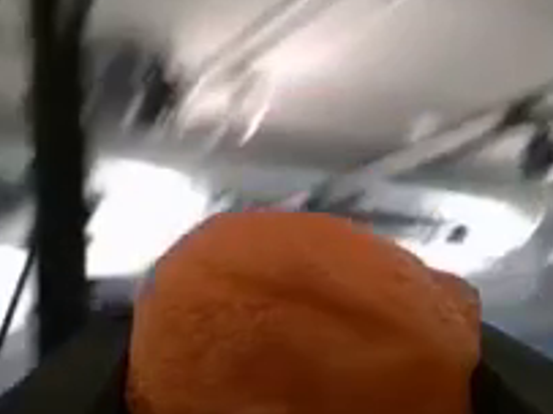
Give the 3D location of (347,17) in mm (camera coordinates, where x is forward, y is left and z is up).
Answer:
(3691, -287, 789)

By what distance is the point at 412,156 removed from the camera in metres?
4.56

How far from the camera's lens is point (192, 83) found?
401.1cm

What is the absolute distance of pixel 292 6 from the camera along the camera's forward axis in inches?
141.47

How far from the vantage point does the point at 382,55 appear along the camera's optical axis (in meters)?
3.98

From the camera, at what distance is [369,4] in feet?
11.91

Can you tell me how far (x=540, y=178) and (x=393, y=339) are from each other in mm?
4641

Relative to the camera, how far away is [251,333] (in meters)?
0.09

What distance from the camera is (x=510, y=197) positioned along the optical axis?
4.83 m

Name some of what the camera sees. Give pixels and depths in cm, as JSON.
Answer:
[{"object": "round orange fruit", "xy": [301, 382], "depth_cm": 8.6}]

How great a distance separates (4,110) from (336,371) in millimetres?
4118

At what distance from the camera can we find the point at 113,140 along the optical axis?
409.0 centimetres

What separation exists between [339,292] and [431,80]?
166.83 inches

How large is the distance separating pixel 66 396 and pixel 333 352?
0.03 metres

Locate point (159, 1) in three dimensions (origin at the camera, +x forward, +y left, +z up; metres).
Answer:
(3.509, 0.477, 0.828)

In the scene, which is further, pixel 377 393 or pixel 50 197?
pixel 50 197
